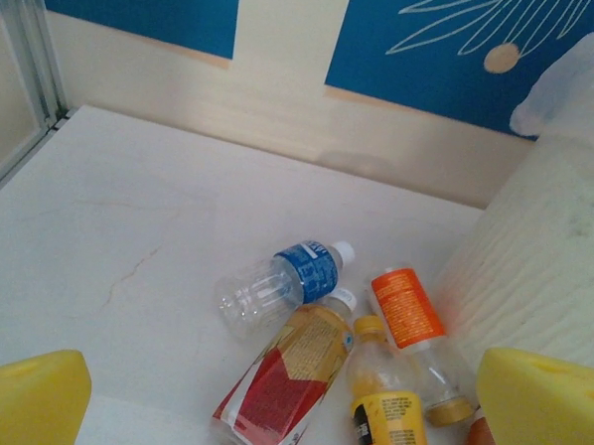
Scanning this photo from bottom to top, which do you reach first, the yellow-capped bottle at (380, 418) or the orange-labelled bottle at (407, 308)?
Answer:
The yellow-capped bottle.
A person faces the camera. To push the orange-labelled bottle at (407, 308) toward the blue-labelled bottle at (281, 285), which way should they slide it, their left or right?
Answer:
Right.
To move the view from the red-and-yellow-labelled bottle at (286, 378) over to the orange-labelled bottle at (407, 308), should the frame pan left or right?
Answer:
Right.
